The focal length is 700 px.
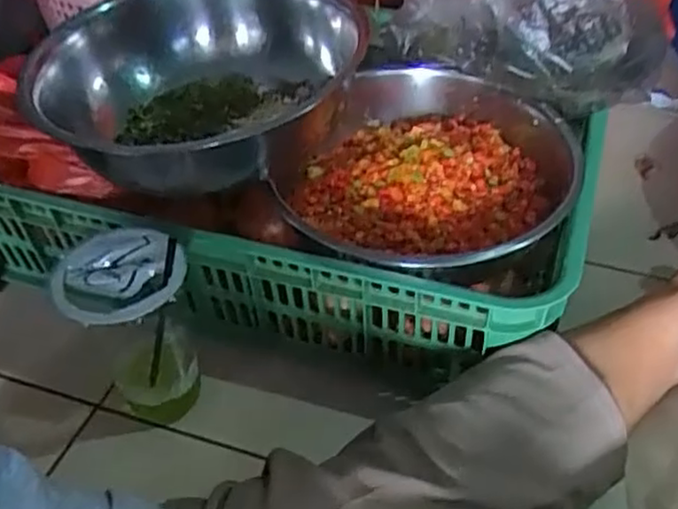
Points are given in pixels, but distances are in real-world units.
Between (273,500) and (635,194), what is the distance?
0.51 m

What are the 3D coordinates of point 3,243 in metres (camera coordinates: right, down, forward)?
(-0.304, -0.010, 0.652)

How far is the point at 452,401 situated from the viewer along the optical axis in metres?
0.47

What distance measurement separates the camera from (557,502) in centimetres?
43.7

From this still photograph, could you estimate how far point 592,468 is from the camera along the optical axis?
0.46 metres

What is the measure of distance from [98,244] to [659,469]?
0.43 m

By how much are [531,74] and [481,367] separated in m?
0.25

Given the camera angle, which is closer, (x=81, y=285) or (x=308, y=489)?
(x=308, y=489)

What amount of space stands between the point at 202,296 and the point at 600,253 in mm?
371

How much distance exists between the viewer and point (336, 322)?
563 millimetres

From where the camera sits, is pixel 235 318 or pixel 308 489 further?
pixel 235 318

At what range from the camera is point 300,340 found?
596 mm

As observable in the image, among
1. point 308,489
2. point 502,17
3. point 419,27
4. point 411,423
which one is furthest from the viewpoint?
point 419,27

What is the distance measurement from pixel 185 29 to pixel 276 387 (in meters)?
0.31

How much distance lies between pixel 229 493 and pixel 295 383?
19.4cm

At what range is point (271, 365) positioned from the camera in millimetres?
596

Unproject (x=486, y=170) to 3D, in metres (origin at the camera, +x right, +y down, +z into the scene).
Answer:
(0.121, -0.069, 0.567)

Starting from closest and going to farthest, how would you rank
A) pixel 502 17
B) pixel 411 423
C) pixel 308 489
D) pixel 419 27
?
pixel 308 489 < pixel 411 423 < pixel 502 17 < pixel 419 27

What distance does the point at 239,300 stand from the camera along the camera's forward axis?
0.58m

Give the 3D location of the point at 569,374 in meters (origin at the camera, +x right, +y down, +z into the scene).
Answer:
(0.163, 0.085, 0.483)

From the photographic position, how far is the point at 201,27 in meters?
0.60

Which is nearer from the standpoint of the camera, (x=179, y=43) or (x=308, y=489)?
(x=308, y=489)

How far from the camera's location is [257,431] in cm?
56.2
